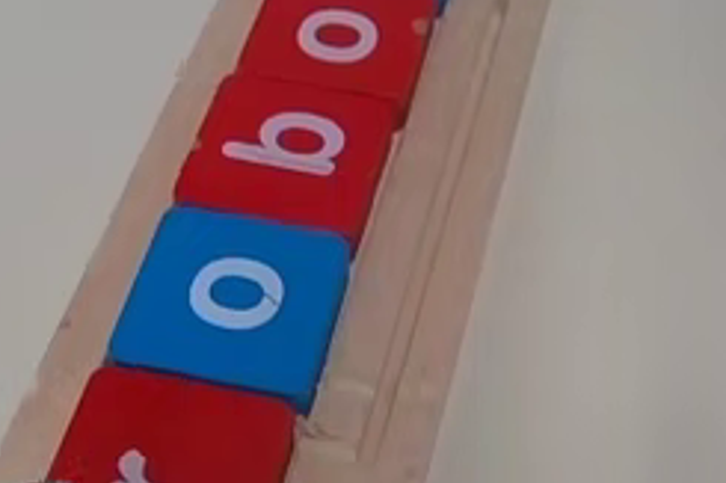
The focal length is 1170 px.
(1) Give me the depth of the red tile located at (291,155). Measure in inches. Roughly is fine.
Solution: Its depth is about 8 inches.
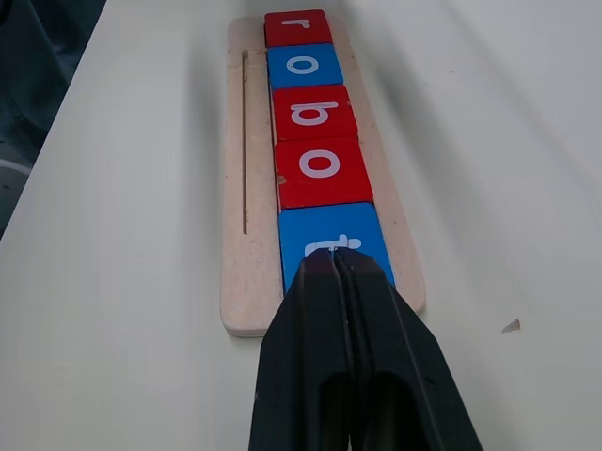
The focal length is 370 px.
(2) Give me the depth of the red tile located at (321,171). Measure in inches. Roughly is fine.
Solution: Its depth is about 5 inches.
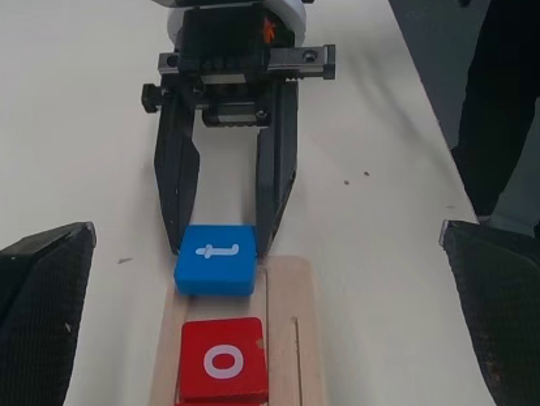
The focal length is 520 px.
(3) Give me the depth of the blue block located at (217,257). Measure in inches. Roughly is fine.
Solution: Its depth is about 8 inches.
